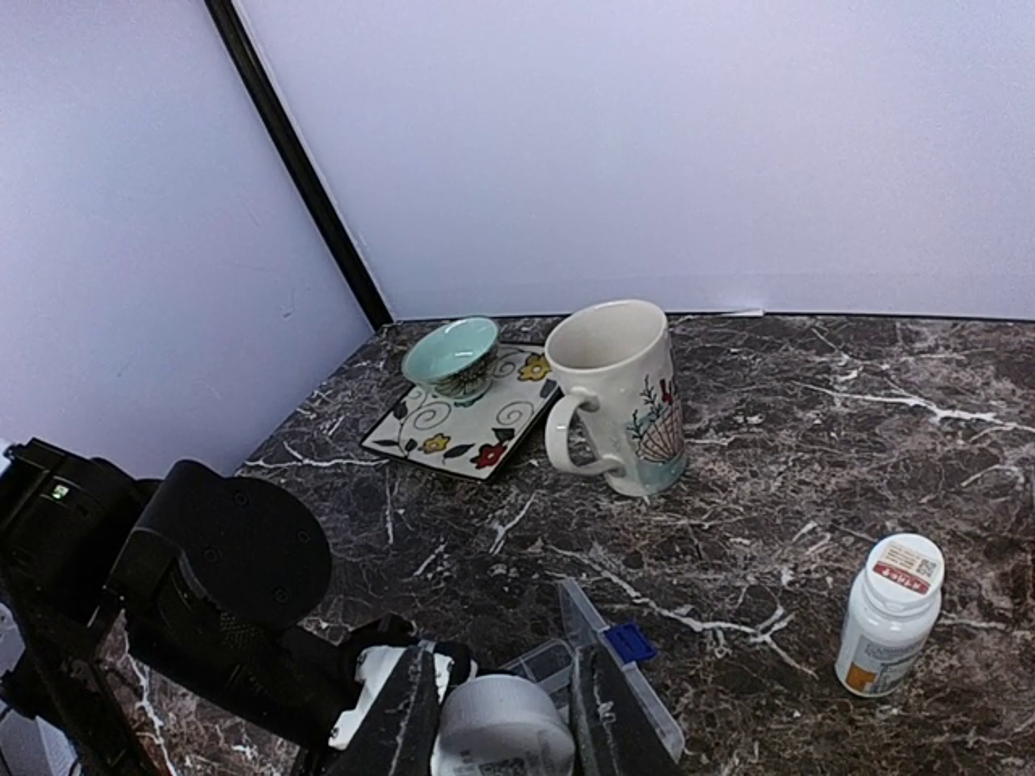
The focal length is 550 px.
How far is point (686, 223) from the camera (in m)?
0.589
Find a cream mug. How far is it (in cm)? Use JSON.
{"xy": [623, 413], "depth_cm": 38.1}
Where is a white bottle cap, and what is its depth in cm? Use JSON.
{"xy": [903, 577], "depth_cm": 19.6}
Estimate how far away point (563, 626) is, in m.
0.370
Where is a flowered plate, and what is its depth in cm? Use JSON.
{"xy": [464, 440], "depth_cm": 58.0}
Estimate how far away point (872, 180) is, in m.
0.437
